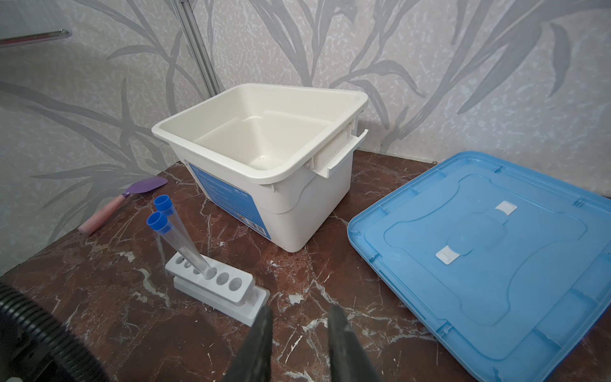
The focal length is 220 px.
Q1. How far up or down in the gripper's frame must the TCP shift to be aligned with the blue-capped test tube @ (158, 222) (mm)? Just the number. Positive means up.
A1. -32

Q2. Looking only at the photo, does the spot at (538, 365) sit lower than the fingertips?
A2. yes

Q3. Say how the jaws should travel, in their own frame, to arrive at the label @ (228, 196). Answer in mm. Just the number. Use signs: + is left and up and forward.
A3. (112, -80, 257)

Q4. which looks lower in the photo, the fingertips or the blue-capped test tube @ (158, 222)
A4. the fingertips

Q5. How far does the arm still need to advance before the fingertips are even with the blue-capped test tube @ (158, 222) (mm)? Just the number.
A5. 116

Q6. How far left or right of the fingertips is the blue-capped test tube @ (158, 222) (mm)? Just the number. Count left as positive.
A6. 134

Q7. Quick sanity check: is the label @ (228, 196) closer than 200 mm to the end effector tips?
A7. no

